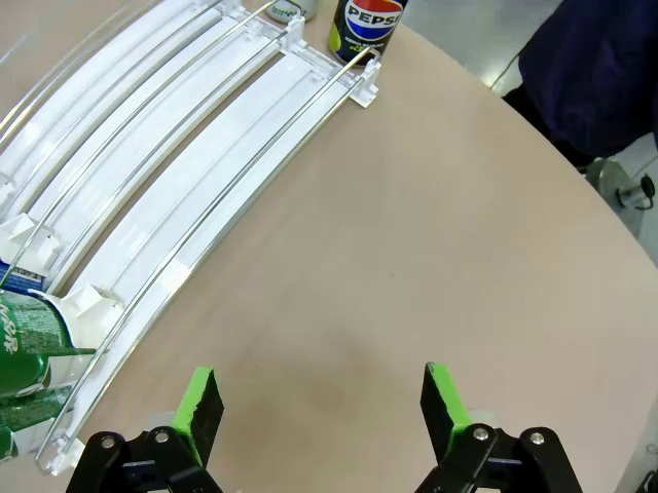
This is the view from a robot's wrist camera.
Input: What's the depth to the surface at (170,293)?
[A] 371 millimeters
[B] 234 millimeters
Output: B
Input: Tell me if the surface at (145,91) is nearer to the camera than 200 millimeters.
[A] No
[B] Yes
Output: A
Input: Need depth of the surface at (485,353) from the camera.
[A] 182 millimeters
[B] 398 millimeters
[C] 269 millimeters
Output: C
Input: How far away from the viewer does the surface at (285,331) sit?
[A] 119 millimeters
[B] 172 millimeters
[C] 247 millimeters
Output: C
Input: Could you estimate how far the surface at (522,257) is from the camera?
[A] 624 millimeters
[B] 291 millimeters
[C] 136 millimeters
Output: B
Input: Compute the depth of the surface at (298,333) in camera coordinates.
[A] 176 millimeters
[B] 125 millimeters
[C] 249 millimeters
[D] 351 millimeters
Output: C
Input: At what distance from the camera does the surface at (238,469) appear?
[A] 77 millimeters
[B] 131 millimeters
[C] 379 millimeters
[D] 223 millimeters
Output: D
